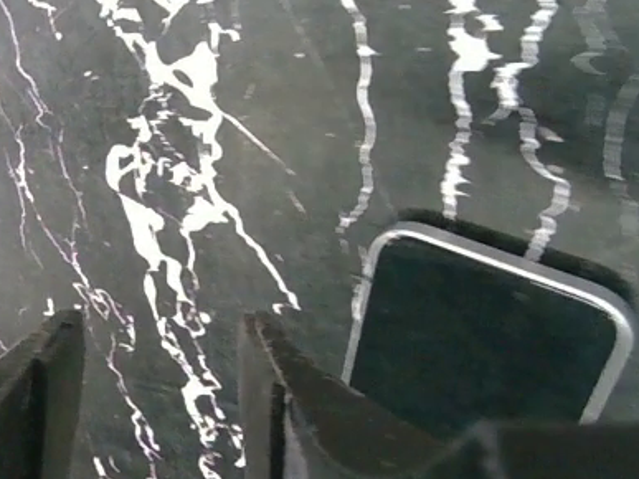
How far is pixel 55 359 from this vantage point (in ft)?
0.363

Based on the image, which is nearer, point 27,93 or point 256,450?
point 256,450

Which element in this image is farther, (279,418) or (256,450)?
(256,450)

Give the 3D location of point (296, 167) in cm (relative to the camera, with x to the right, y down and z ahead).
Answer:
(-0.8, -2.3, 23.2)

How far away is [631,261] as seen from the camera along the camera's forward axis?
0.661 feet

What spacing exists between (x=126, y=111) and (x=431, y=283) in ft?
0.401

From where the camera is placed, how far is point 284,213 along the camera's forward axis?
242mm

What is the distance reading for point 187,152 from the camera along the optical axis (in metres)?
0.248

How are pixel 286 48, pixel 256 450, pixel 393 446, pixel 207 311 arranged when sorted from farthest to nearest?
pixel 207 311, pixel 286 48, pixel 256 450, pixel 393 446

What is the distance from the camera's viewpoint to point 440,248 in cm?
21.4

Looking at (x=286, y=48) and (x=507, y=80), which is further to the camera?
(x=286, y=48)

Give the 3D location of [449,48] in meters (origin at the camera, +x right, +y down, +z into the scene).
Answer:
(0.033, -0.050, 0.197)

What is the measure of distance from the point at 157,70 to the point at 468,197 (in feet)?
0.360

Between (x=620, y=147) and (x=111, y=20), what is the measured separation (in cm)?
16.0

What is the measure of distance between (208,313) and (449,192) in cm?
11.0

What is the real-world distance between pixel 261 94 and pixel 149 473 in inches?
8.15

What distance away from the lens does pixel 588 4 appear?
180 millimetres

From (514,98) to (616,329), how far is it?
6.5 centimetres

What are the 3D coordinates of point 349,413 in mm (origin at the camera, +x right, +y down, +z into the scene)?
(3, 22, 91)

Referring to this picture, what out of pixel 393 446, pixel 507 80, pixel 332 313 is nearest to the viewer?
pixel 393 446

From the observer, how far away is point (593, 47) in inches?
7.21

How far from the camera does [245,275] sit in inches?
10.26

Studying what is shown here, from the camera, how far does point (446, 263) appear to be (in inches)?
8.46
